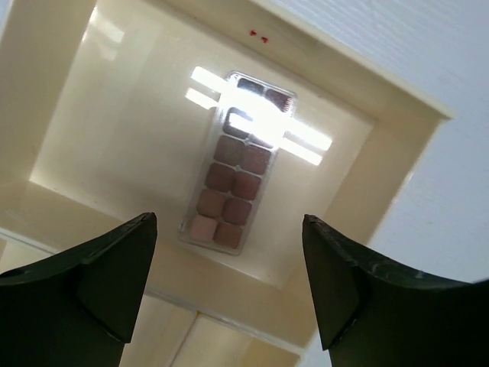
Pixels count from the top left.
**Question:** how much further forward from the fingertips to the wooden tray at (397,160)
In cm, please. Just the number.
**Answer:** 4.8

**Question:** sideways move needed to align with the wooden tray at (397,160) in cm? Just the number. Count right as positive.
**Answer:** 10.3

